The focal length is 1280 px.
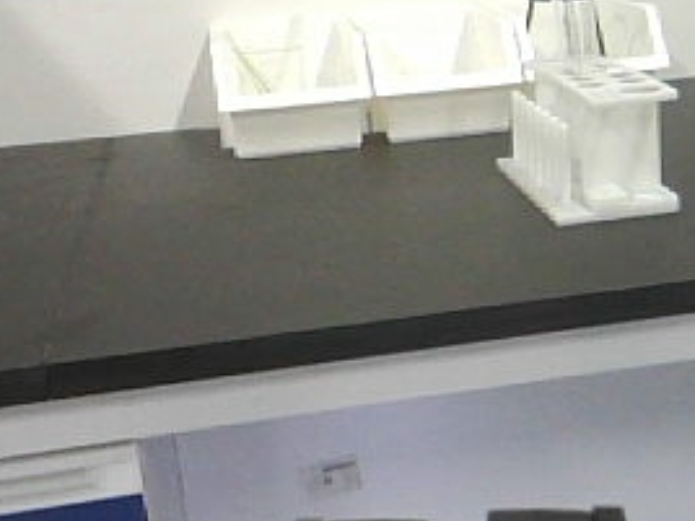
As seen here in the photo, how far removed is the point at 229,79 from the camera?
1.303 meters

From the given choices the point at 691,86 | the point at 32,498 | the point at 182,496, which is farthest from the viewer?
the point at 691,86

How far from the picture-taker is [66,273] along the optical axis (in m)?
0.973

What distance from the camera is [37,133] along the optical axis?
4.915 ft

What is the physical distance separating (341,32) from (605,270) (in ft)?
2.095

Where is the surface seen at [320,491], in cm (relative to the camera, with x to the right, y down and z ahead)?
(-2.6, 22.4, 124.5)

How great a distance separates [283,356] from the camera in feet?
2.642

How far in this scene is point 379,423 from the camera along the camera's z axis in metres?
1.235

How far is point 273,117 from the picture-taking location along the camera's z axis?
1.300m

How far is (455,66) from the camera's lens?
1513 millimetres

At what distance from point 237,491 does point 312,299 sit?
432mm

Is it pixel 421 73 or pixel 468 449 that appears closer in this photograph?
pixel 468 449

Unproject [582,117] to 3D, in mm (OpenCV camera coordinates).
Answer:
(182, -111, 990)

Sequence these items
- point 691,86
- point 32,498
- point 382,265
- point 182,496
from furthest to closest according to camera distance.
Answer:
point 691,86 → point 182,496 → point 382,265 → point 32,498

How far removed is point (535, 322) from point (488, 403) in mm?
435

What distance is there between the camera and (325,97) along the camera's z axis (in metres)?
1.288

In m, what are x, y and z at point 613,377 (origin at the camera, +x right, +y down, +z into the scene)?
(0.263, 0.116, 1.251)

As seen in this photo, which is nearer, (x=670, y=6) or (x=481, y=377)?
(x=481, y=377)

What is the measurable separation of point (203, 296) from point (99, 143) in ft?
2.014

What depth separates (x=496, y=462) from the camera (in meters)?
1.260

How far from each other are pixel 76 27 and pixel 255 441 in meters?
0.541

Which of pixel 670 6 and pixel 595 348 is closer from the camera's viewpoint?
pixel 595 348

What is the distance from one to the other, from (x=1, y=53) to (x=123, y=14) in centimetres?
14.0
